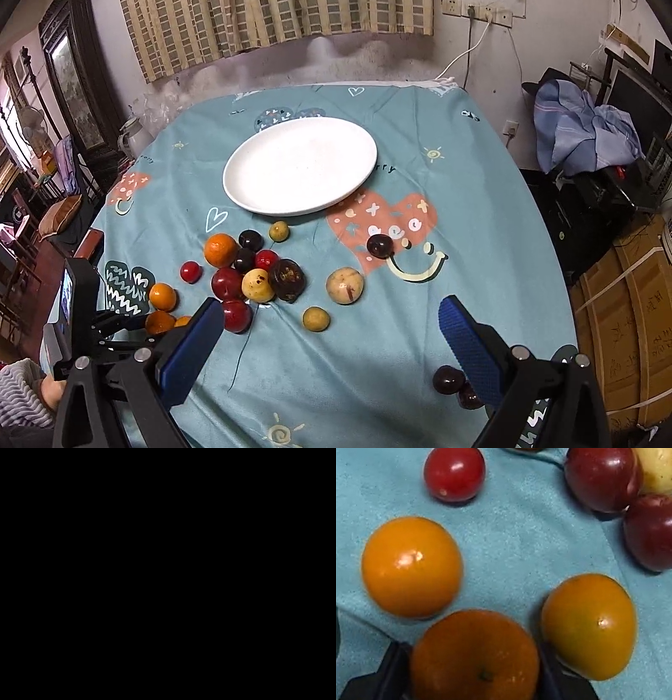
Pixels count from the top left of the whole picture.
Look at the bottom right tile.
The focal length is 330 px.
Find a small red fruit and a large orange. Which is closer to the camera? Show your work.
Small red fruit: at (453, 472), depth ≈ 14.0 cm
Large orange: at (476, 671), depth ≈ 9.6 cm
Comparison: 9.6 < 14.0
Closer to the camera: large orange
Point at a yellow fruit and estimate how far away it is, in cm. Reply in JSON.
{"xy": [659, 463], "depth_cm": 14.9}
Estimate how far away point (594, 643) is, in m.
0.108
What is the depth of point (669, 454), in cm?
14.7
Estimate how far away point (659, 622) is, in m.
0.140
